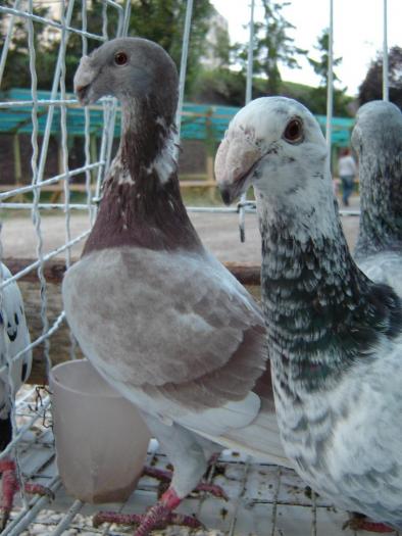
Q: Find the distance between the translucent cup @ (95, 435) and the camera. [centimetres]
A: 56.0 cm
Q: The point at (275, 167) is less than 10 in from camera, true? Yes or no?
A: no
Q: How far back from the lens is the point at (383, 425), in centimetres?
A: 42.6 cm
